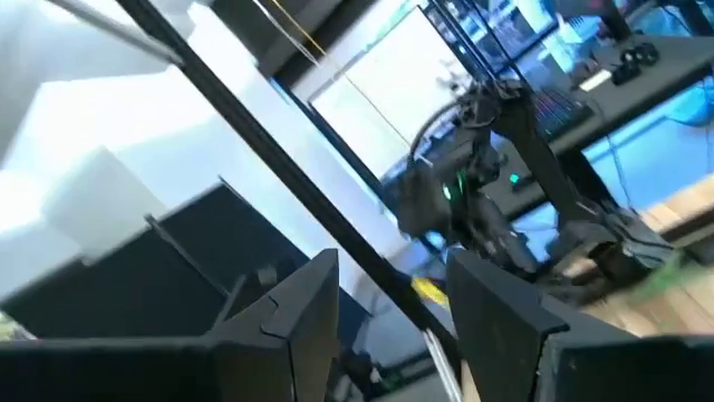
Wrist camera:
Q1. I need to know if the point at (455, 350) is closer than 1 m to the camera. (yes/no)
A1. Yes

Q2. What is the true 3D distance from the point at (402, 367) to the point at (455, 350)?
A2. 0.18 m

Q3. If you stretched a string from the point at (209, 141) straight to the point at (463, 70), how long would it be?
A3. 2.24 m

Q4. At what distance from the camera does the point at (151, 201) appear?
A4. 2.65 m

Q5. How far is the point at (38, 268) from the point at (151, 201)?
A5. 0.80 m

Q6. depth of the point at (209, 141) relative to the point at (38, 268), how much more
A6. 0.75 m

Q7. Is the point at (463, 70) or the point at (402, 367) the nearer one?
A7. The point at (402, 367)

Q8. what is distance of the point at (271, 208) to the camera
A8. 3.23 m

